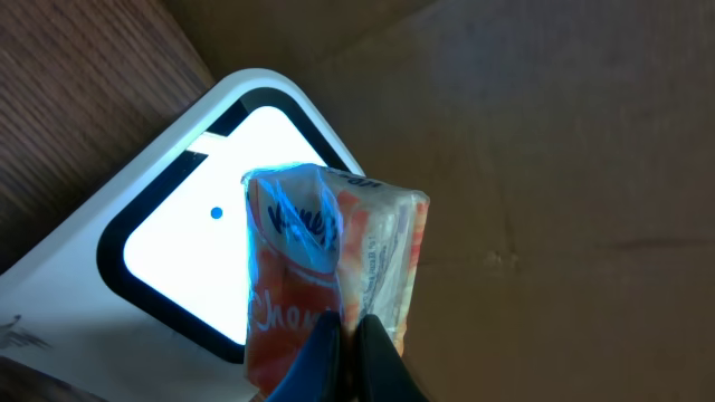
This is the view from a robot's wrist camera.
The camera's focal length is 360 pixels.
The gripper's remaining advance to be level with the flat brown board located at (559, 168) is 9 cm.
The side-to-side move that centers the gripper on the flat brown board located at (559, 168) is 10 cm right.
